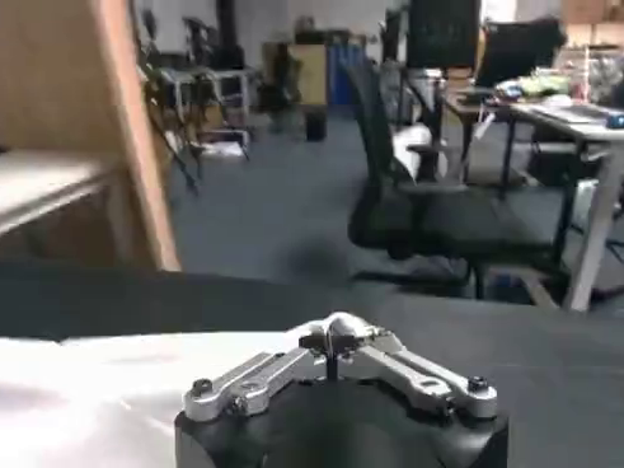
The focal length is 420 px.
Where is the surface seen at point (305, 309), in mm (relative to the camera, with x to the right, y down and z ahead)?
(-6, 75, 411)

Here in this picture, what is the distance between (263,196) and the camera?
345.0cm

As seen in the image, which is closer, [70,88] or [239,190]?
[70,88]

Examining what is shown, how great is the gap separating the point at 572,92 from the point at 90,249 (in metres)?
2.019

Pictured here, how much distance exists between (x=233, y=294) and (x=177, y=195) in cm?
327.8

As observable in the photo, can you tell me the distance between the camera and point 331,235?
2722 millimetres

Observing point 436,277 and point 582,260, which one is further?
point 436,277

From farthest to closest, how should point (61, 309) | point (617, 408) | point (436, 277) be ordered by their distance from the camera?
point (436, 277), point (61, 309), point (617, 408)

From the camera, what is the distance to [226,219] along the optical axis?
9.905 ft

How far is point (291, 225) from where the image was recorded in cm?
289.7

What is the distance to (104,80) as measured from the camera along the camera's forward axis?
1299 mm

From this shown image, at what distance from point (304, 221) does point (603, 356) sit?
2.628 metres

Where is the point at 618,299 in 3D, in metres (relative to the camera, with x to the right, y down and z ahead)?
(1.349, 0.288, 1.816)

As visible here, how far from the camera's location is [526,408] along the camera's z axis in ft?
0.950

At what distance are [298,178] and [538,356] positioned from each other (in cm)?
361.6

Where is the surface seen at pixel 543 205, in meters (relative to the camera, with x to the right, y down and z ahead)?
(1.635, -0.201, 2.932)

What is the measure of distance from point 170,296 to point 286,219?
8.405ft

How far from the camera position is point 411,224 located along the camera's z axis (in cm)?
136.2

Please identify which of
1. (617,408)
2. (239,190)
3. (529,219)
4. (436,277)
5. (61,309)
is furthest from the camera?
(239,190)

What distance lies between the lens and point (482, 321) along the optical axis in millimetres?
385

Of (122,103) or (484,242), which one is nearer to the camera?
(122,103)

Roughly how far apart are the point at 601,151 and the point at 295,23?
6.652 m

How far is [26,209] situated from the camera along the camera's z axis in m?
0.820
